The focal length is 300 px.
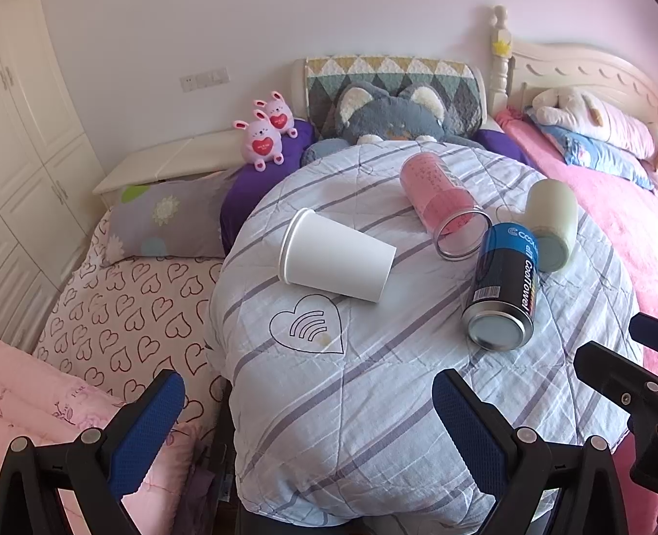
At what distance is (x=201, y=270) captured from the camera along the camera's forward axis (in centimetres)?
93.9

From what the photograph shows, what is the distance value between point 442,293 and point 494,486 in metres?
0.234

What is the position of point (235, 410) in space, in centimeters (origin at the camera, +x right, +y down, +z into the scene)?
(-9.1, 14.1, 26.2)

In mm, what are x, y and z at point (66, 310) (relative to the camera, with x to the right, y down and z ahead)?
(-1073, 157, 872)

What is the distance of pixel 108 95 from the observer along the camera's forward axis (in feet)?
3.779

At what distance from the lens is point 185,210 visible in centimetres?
96.3

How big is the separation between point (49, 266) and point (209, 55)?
142.6 cm

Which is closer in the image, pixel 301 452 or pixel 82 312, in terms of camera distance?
pixel 301 452

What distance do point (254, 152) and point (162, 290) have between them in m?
0.548

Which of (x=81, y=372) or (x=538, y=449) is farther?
(x=81, y=372)

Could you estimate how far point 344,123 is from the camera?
0.955 meters

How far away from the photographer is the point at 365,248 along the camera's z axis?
256 mm

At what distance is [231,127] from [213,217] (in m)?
0.684

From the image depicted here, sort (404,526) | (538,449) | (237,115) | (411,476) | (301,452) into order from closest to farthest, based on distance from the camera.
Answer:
(538,449), (411,476), (301,452), (404,526), (237,115)

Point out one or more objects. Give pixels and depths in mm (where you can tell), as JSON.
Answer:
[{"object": "striped quilt", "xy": [362, 403], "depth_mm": 214}, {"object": "pale green cup", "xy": [551, 223], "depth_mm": 259}, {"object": "blue-and-black can", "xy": [505, 286], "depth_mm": 209}, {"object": "white paper cup", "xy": [337, 262], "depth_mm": 255}, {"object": "pink clear cup", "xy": [440, 204]}]

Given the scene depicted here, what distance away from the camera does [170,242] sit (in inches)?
38.30

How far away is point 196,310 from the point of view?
83.3 cm

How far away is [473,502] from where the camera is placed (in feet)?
0.502
